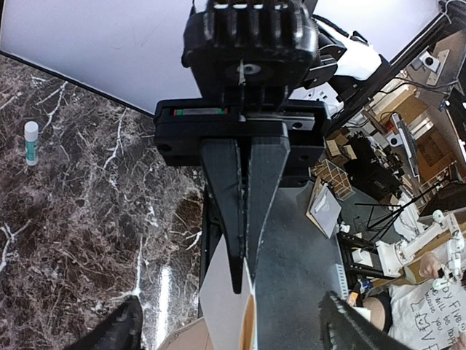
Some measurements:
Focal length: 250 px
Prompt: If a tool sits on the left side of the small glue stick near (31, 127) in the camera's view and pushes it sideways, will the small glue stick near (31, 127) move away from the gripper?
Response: no

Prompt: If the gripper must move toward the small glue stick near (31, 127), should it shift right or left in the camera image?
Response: left

